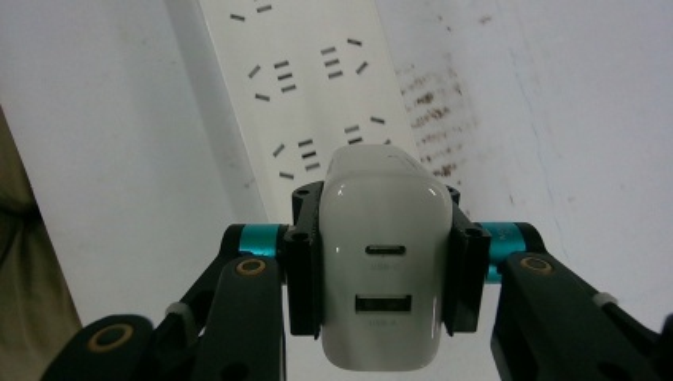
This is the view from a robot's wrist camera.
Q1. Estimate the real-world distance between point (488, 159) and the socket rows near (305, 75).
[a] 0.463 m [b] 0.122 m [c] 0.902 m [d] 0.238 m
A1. b

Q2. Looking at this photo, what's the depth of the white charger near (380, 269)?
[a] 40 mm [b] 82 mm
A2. b

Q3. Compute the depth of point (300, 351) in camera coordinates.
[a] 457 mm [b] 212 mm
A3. b

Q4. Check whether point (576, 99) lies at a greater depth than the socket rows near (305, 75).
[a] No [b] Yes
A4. b

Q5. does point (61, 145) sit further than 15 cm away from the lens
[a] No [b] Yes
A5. b

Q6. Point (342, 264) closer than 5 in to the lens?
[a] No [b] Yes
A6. b

